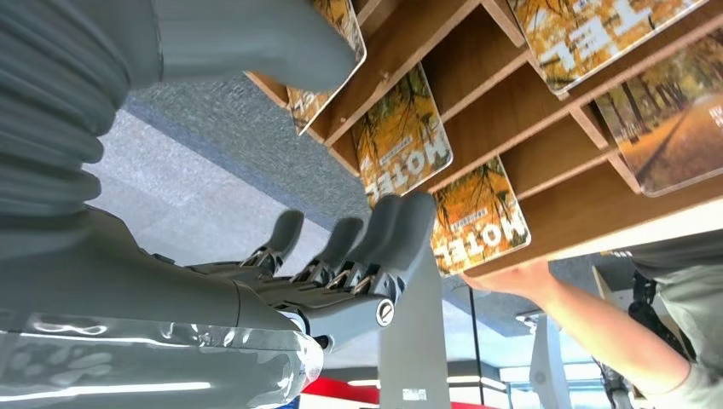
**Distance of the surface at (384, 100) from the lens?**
From the lens, the surface at (384, 100) is about 18.6cm away.

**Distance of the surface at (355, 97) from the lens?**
From the lens, the surface at (355, 97) is about 17.8cm away.

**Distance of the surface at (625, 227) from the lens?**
From the lens, the surface at (625, 227) is about 15.3cm away.

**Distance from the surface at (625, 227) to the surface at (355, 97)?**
The distance from the surface at (355, 97) to the surface at (625, 227) is 12.7cm.

